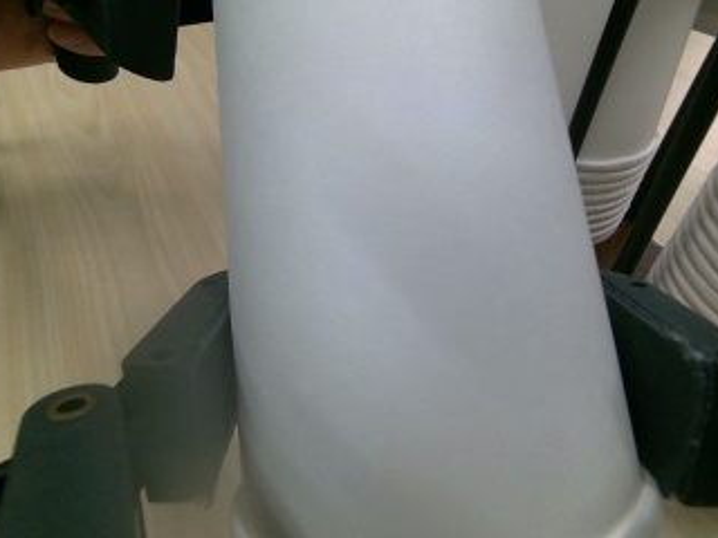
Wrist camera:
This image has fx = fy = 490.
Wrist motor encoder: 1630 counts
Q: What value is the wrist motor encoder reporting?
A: 1630 counts.
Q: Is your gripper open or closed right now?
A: Partly open, around a white cup.
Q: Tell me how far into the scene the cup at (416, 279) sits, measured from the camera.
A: 6.2 cm
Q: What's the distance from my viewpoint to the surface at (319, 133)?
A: 6.4 cm
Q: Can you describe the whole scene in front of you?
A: A smooth white cup, apparently upside down, fills the middle of the view between two dark gripper fingers. Behind it is a light wood-grain surface, with stacked white cups and thin black bars on the right. Part of a hand and a black object show at the upper left.
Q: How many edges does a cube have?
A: A cube has 12 edges.
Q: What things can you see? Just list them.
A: White cups, dark gripper fingers, black bars, a wood-grain surface, part of a hand.
